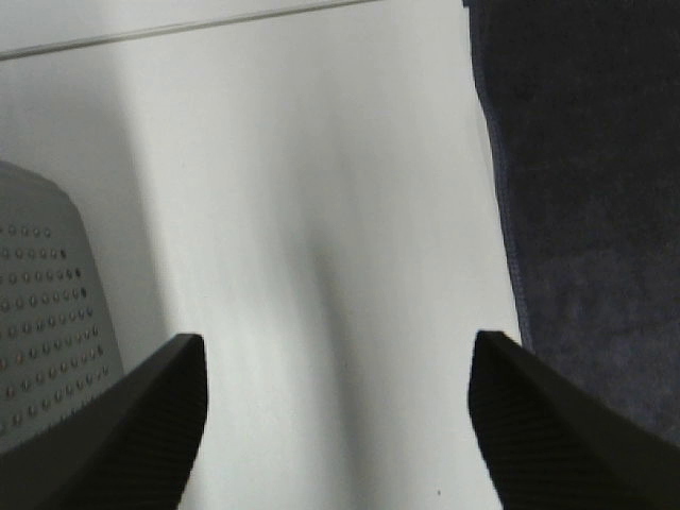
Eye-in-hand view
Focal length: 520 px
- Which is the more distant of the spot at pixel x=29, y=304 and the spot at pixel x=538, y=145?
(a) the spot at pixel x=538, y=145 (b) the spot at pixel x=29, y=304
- (a)
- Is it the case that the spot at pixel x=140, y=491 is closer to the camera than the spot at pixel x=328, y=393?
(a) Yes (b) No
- (a)
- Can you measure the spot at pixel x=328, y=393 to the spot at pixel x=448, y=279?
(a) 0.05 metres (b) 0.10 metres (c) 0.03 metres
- (b)
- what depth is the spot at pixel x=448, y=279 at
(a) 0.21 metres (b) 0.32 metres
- (b)
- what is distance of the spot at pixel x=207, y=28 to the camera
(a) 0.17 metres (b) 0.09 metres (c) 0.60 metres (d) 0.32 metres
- (d)
